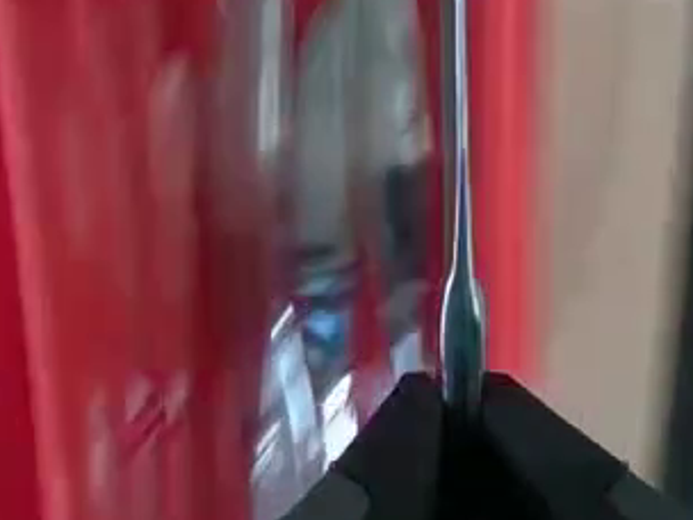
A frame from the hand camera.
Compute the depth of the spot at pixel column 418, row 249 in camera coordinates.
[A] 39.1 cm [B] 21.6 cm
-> [B] 21.6 cm
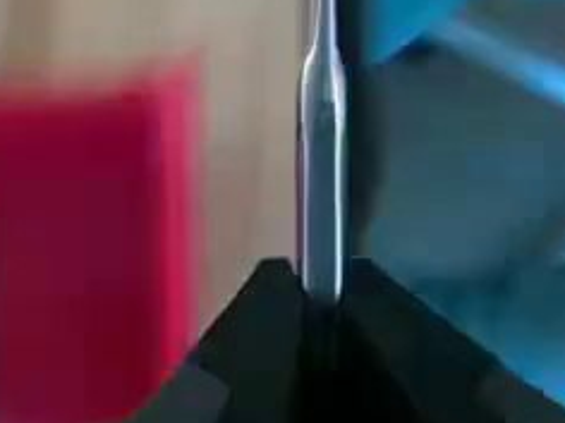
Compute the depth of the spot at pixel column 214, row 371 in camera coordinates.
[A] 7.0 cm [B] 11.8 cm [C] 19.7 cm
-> [A] 7.0 cm
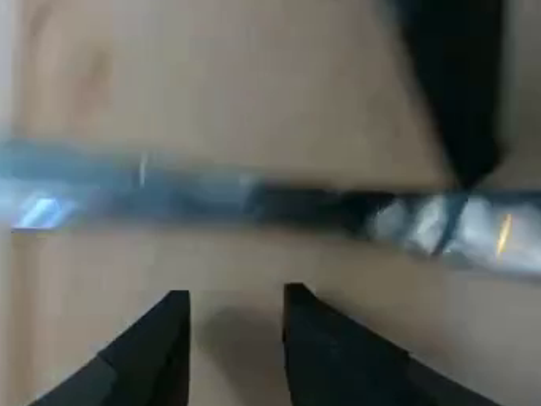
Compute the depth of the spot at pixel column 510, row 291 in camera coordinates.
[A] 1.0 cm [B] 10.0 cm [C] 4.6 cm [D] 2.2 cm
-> [B] 10.0 cm
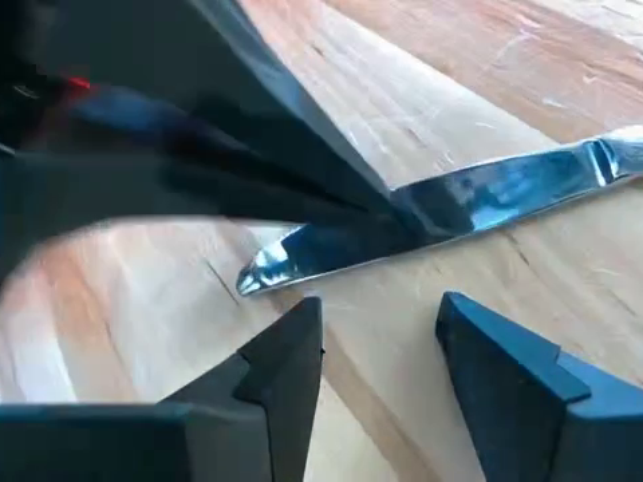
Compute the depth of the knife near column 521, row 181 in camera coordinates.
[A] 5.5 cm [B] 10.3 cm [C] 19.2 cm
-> [B] 10.3 cm
